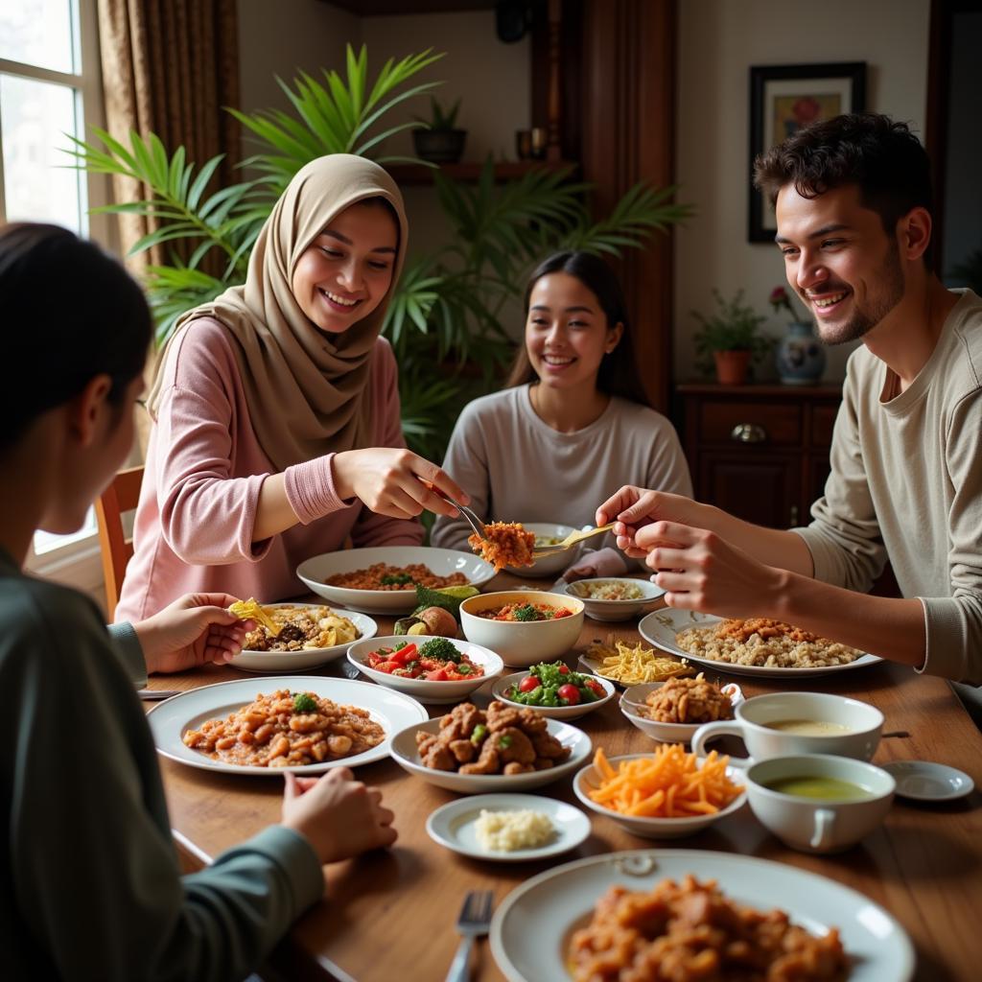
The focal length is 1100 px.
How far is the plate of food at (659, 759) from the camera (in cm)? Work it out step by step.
Edges: (576, 797), (743, 786)
True span: about 19.2 cm
Apparent span = sqrt((743 - 576)^2 + (797 - 786)^2) = 167 px
Depth = focal length * true span / apparent span = 1100 * 19.2 / 167 = 126.5 cm
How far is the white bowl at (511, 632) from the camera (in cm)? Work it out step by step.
Edges: (460, 622), (584, 622)
True span: about 20.4 cm
Apparent span = 584 - 460 = 124 px
Depth = focal length * true span / apparent span = 1100 * 20.4 / 124 = 181.0 cm
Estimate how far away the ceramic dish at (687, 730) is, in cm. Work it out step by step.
Edges: (618, 702), (743, 702)
True span: about 16.8 cm
Apparent span = 743 - 618 = 125 px
Depth = focal length * true span / apparent span = 1100 * 16.8 / 125 = 147.8 cm
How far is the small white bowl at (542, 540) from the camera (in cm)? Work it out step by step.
Edges: (508, 573), (581, 531)
True span: about 18.7 cm
Apparent span = sqrt((581 - 508)^2 + (573 - 531)^2) = 84 px
Depth = focal length * true span / apparent span = 1100 * 18.7 / 84 = 244.9 cm
